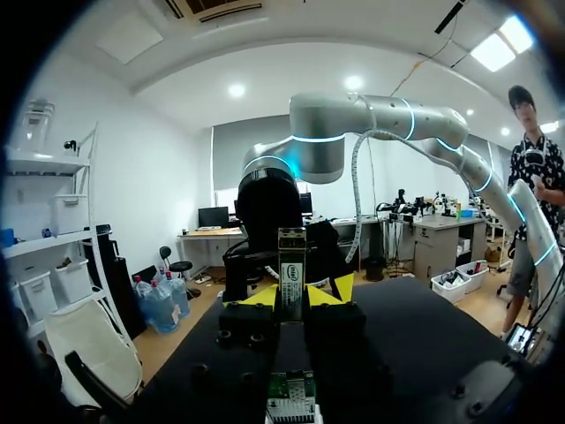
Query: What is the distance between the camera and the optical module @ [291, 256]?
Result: 11 cm.
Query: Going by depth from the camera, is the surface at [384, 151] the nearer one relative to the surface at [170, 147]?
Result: No.
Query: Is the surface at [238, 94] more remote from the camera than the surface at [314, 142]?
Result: Yes.
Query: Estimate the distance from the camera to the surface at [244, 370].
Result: 5 cm.
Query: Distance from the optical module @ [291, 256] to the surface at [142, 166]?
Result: 251 cm.
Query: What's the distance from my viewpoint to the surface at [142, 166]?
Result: 169 cm.
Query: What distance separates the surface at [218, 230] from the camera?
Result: 279 cm.
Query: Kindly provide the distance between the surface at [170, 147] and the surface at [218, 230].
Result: 152 cm.
